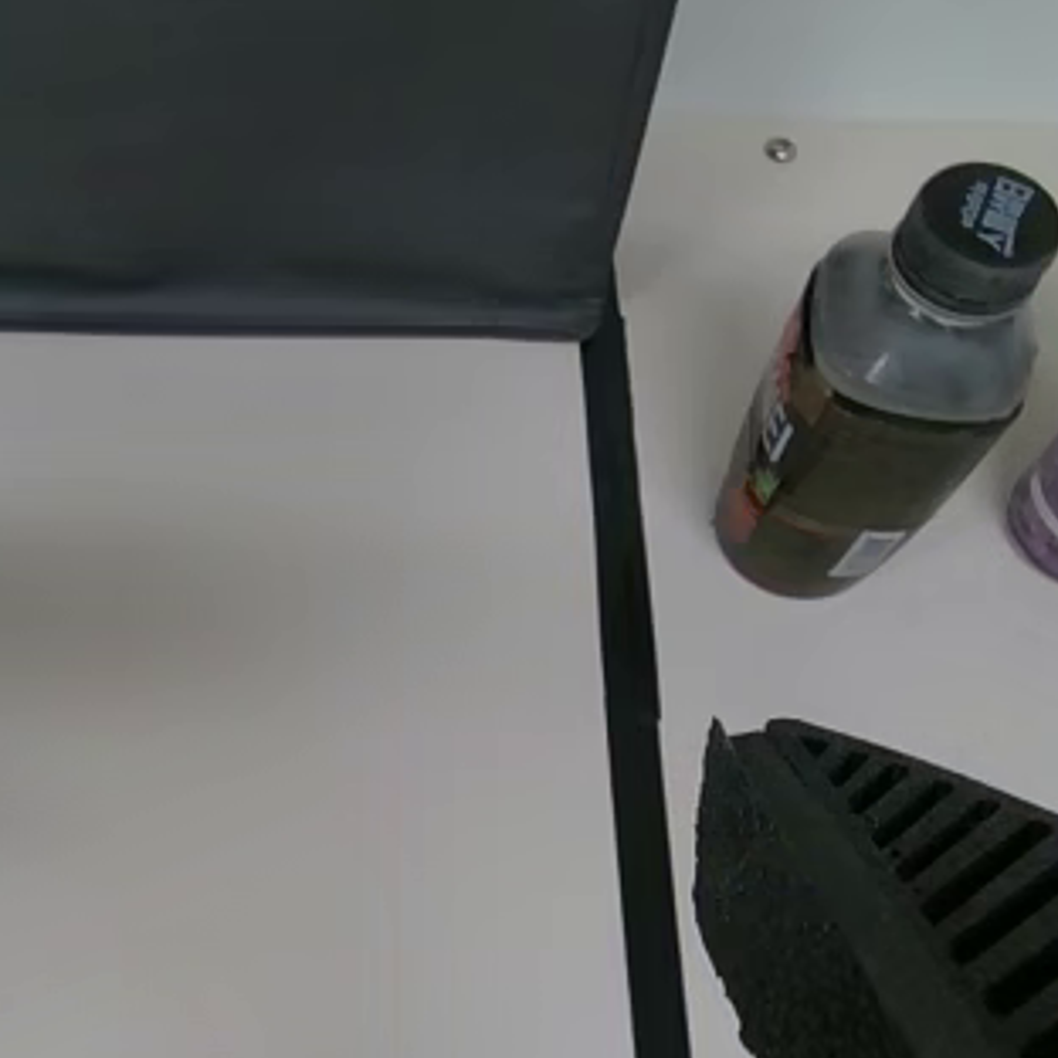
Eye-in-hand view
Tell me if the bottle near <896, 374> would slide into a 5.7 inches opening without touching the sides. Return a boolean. True
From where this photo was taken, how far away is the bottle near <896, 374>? Approx. 383 millimetres.
